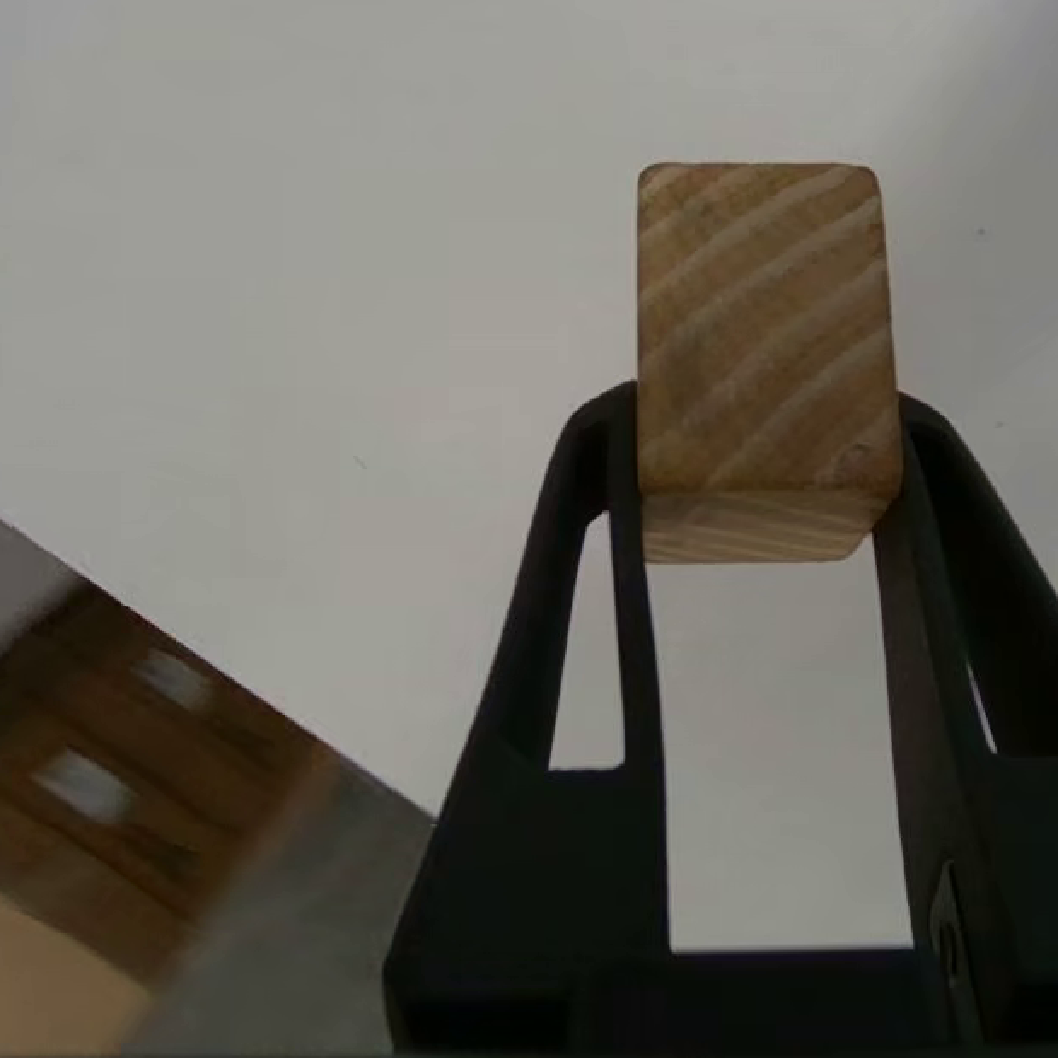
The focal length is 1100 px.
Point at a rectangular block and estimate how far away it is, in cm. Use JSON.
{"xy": [767, 355], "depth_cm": 11.0}
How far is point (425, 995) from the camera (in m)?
0.07
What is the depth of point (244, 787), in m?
1.08
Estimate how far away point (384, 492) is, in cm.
38.6
